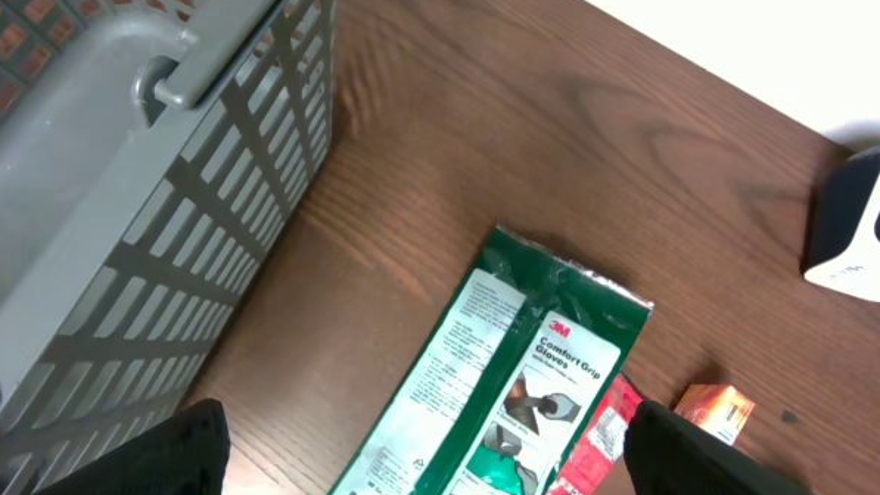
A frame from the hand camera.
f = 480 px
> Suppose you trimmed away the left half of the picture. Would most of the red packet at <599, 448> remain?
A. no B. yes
B. yes
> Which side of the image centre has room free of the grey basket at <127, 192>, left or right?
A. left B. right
B. right
